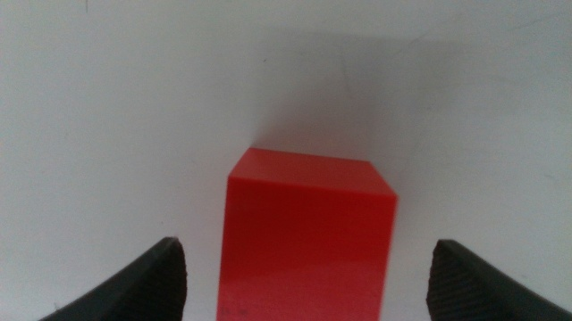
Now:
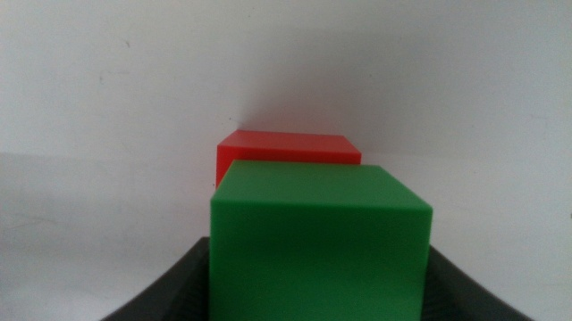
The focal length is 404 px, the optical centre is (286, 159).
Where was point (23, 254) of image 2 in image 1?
out of view
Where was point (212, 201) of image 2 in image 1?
moved
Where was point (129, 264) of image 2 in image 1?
out of view
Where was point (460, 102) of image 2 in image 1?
[138, 200]
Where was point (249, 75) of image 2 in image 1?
out of view
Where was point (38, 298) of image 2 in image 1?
out of view
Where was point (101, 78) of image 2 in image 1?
out of view
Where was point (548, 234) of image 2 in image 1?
out of view
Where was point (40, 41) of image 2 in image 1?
out of view
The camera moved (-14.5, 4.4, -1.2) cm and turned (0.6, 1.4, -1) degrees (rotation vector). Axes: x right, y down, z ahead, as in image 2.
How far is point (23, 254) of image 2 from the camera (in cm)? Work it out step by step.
Match in image 1: out of view, so can't triangulate
Depth by eye ≈ 19.9 cm
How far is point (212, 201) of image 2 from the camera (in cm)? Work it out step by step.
Match in image 1: it moved, so can't triangulate
Depth by eye ≈ 9.8 cm
